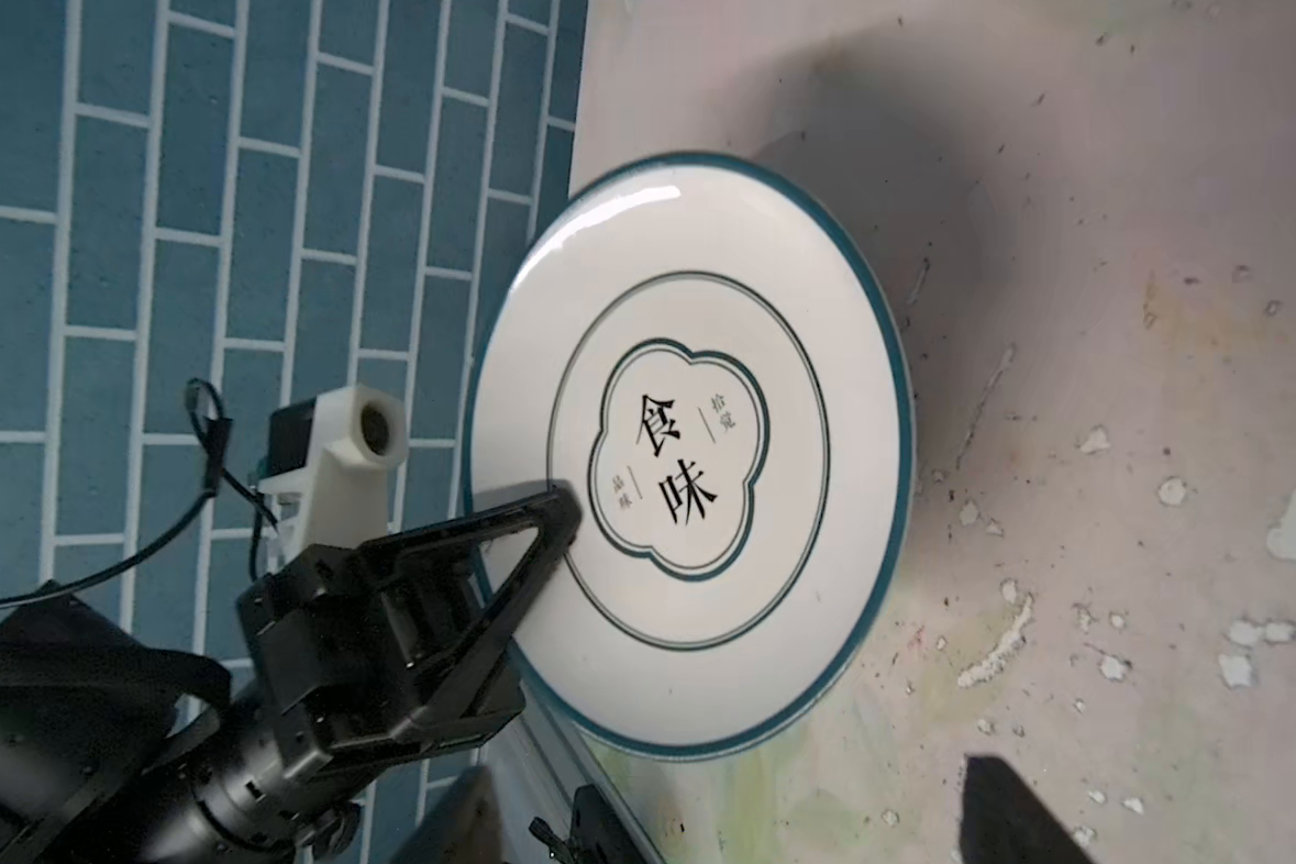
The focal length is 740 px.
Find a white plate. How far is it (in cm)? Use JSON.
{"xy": [693, 378], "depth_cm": 25.4}
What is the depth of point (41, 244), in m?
0.45
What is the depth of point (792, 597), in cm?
22.7
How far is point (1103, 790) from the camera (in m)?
0.20
